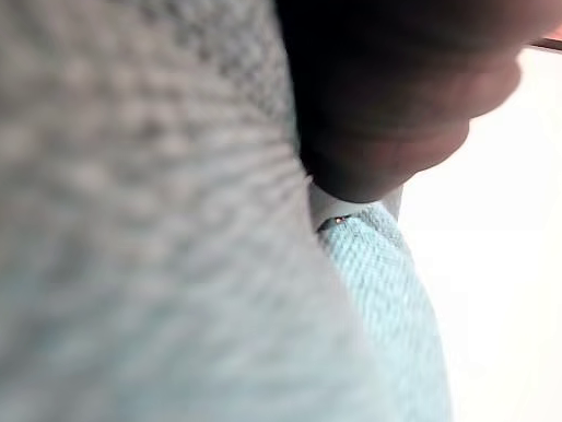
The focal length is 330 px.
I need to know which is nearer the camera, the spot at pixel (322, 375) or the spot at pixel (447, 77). spot at pixel (447, 77)
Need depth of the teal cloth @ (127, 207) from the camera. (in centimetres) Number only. 5.3
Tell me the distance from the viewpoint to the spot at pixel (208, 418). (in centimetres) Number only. 6.2
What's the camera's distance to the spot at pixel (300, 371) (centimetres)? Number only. 7.0
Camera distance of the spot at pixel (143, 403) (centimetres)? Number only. 5.7
